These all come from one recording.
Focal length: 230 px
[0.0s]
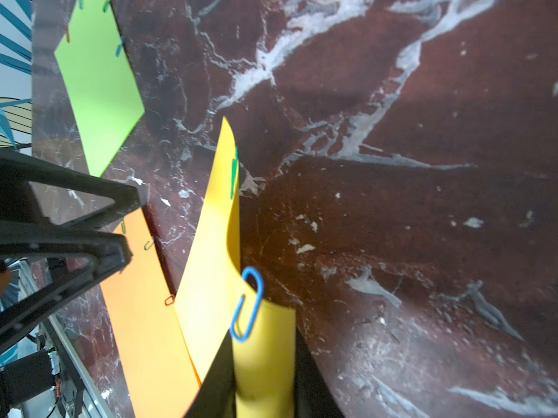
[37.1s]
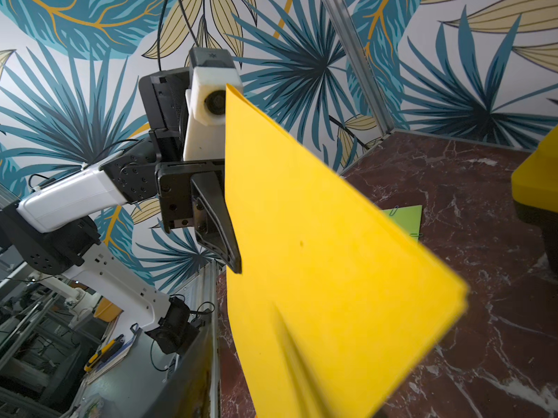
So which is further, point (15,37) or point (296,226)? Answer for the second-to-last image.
Point (15,37)
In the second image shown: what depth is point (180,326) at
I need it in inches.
Roughly 19.5 inches
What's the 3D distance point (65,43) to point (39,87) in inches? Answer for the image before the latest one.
Roughly 6.1 inches
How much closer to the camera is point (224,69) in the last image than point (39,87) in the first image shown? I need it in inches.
9.3 inches
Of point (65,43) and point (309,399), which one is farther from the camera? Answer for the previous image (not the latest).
Point (65,43)
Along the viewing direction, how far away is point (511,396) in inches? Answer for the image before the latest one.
Roughly 4.1 inches
